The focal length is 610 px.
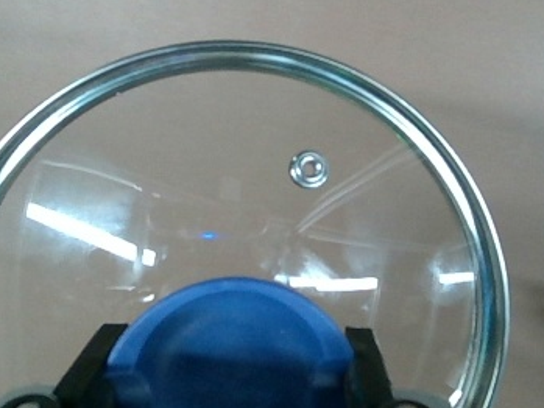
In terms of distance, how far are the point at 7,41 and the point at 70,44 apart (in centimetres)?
5.1

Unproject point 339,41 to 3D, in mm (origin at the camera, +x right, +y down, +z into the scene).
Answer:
(50, -123, 446)

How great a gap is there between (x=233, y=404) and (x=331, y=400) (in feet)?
0.073

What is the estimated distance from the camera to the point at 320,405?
0.140 meters

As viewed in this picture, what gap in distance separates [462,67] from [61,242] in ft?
1.052

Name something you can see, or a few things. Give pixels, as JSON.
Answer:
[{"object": "glass lid", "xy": [222, 192]}]

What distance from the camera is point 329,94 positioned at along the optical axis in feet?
0.626

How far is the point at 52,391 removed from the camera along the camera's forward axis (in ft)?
0.421

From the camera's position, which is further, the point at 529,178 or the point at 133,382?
the point at 529,178

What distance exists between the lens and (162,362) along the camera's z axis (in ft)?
0.455

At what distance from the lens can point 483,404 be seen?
198mm

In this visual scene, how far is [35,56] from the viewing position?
1.516 ft

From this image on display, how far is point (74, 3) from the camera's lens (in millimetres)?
451

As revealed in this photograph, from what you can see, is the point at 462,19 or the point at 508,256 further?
the point at 508,256

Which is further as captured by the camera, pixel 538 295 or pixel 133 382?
pixel 538 295

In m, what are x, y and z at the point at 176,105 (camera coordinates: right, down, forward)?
(-0.068, -0.071, 0.427)

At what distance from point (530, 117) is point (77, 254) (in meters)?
0.350

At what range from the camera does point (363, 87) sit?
7.36 inches
